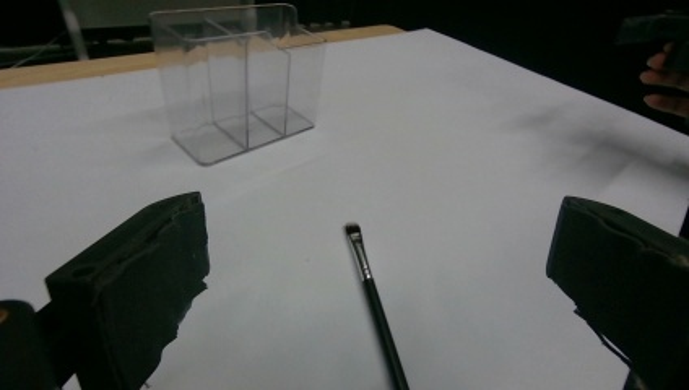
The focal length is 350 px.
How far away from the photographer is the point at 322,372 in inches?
7.14

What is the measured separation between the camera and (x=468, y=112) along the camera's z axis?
17.55 inches

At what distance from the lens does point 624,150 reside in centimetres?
43.6

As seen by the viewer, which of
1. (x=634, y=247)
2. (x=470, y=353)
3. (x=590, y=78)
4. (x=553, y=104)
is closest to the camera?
(x=634, y=247)

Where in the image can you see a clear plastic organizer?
(238,78)

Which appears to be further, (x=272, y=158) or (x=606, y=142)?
(x=606, y=142)

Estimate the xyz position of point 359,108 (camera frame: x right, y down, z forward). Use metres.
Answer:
(0.018, -0.102, 0.411)

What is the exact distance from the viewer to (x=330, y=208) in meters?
0.275

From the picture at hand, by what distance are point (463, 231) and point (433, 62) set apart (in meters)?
0.381

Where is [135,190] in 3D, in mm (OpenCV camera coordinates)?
(-153, -3, 256)

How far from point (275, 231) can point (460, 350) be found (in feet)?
0.459

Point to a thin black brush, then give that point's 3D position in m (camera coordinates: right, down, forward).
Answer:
[374,301], at (0.018, 0.065, 0.216)

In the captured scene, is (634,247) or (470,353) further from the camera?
(470,353)

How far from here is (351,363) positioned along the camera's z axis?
0.615 feet

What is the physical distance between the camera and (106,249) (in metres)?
0.063

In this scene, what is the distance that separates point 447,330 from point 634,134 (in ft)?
1.516

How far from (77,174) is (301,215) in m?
0.168

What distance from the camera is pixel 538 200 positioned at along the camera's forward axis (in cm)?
32.7

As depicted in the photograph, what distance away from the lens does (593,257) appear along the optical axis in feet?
0.242
